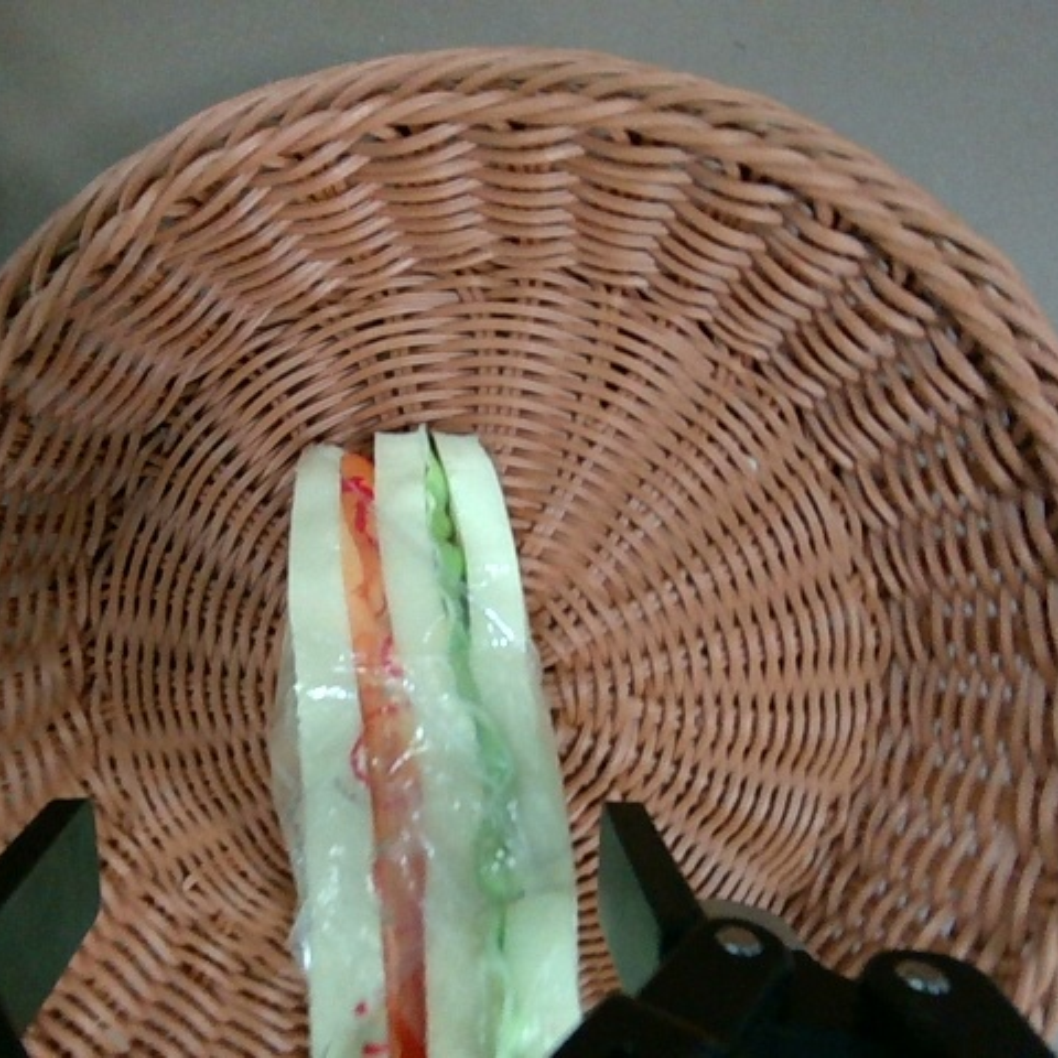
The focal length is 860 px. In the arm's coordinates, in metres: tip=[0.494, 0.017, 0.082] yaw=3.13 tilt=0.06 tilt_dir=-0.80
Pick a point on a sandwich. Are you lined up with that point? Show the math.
Sandwich: at (408, 752)
Spot straight below the gripper: (354, 814)
Gap right in the image ≈ 0.010 m
Gap up in the image ≈ 0.012 m
Image right, in the arm's axes = (cos(yaw), sin(yaw)) = (cos(3.13), sin(3.13)) = (-1.000, 0.012)
Image up, in the arm's axes = (-sin(yaw), cos(yaw)) = (-0.012, -1.000)
Move = gap right × image right + gap up × image up = 0.010 × (-1.000, 0.012) + 0.012 × (-0.012, -1.000) = (-0.010, -0.012) m
Target = tip + move = (0.494, 0.017) + (-0.010, -0.012) = (0.484, 0.005) m
Distance to move = √((-0.010)² + (-0.012)²) = 0.016 m
Lined up (within 0.02 m)? 0.016 < 0.02, so yes
